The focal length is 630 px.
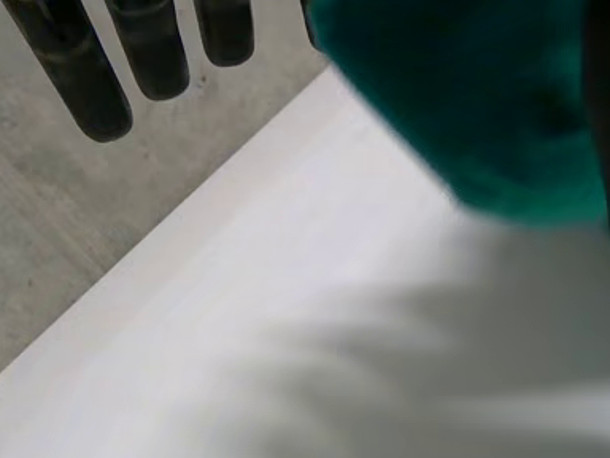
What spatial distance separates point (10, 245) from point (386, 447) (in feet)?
1.483

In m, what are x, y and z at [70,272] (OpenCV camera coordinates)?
(-0.208, 0.039, 0.565)

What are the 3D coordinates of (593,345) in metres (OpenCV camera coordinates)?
(0.085, 0.035, 0.178)

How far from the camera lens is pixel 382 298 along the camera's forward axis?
24.5 cm

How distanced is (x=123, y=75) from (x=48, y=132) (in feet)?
0.293

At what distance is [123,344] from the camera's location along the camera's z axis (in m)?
0.385

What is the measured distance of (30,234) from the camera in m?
0.548

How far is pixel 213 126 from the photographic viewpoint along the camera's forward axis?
0.658 m

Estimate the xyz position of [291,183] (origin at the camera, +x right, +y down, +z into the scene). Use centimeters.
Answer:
(-0.9, -3.1, 43.8)

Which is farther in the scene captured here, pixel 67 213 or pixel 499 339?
pixel 67 213

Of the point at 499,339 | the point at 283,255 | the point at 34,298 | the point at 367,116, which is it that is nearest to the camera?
the point at 499,339

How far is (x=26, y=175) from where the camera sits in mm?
550

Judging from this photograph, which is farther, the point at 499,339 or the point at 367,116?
the point at 367,116

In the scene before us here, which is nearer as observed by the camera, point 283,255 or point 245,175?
point 283,255

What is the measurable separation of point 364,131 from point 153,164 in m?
0.263

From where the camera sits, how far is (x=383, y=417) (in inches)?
7.58

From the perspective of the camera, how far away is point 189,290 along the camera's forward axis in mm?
387

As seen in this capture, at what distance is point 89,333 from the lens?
1.479 feet

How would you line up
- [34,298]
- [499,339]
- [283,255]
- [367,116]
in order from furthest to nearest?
1. [34,298]
2. [367,116]
3. [283,255]
4. [499,339]

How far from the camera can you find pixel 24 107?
0.553m

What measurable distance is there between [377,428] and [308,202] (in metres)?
0.209

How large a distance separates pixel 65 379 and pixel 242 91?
15.03 inches

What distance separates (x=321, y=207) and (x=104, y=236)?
295mm
